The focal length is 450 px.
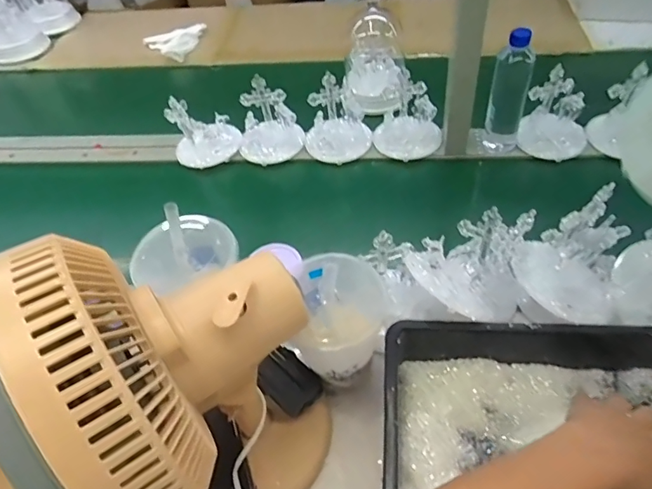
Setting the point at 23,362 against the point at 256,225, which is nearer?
the point at 23,362

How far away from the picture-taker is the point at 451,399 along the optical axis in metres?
0.51

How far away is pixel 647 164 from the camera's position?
0.40 meters

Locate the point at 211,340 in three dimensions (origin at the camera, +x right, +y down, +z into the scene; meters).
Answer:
(-0.084, 0.071, 0.339)

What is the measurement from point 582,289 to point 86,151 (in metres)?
0.96

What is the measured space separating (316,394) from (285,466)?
0.08 metres

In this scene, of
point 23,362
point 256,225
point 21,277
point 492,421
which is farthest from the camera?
point 256,225

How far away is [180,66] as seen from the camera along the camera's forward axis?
1175 millimetres

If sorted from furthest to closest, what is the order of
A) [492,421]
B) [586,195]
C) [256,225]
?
1. [256,225]
2. [586,195]
3. [492,421]

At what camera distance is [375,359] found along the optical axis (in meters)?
0.57

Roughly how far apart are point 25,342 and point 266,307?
16.1 centimetres

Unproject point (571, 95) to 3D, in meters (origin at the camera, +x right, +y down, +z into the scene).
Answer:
(0.437, -0.265, 0.770)

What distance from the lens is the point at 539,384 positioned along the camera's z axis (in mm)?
514

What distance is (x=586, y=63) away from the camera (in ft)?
3.31

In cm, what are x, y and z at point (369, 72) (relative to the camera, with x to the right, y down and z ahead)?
(9.5, -36.1, 93.9)

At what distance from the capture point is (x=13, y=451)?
242mm

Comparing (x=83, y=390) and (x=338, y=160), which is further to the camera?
(x=338, y=160)

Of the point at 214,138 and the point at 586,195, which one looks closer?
the point at 586,195

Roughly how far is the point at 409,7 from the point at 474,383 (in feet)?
3.37

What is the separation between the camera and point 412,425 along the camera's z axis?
0.50 metres

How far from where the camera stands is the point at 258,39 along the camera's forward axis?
4.342ft

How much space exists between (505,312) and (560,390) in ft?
0.38

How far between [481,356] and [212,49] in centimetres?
119.6
